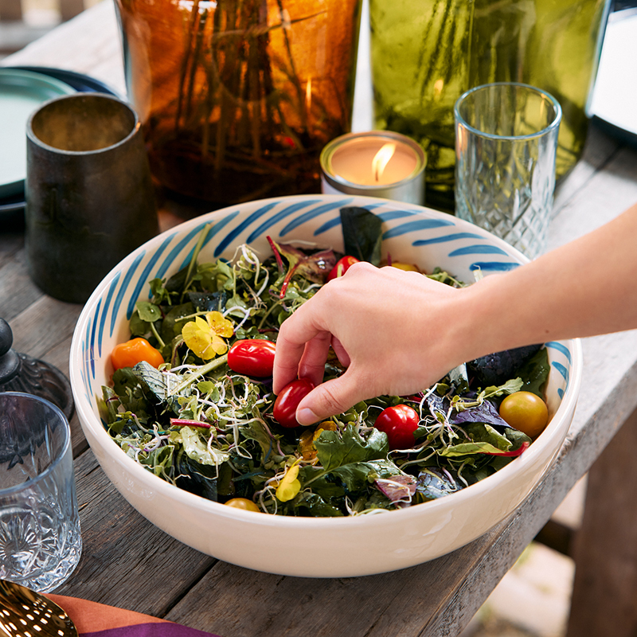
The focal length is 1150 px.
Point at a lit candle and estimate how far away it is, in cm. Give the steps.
Pixel: (374, 166)
Edge pixels: (321, 160), (424, 171)
Size in pixels = sqrt((424 - 321)^2 + (171 - 160)^2) = 104 px
True size: about 7.8 cm
Distance from the camera = focal length * true size / size in pixels = 1150 * 7.8 / 104 = 86.2 cm
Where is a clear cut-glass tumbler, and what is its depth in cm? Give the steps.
Pixel: (506, 162)
Edge pixels: (502, 82), (514, 246)
Size in pixels = sqrt((514 - 502)^2 + (246 - 82)^2) = 164 px
True size: about 11.9 cm
Distance from the camera = focal length * true size / size in pixels = 1150 * 11.9 / 164 = 83.4 cm
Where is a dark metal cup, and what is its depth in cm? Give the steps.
Pixel: (84, 192)
Edge pixels: (75, 302), (94, 93)
Size in pixels = sqrt((94 - 75)^2 + (302 - 93)^2) = 210 px
True size: about 15.0 cm
Distance from the camera = focal length * true size / size in pixels = 1150 * 15.0 / 210 = 82.1 cm
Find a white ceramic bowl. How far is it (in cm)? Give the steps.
Pixel: (313, 533)
Edge pixels: (78, 326), (548, 466)
Size in pixels = sqrt((548 - 78)^2 + (466 - 326)^2) = 490 px
True size: about 27.6 cm
Distance from the camera = focal length * true size / size in pixels = 1150 * 27.6 / 490 = 64.8 cm
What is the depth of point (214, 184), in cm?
89.3
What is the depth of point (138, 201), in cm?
83.1
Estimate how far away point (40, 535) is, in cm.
66.8
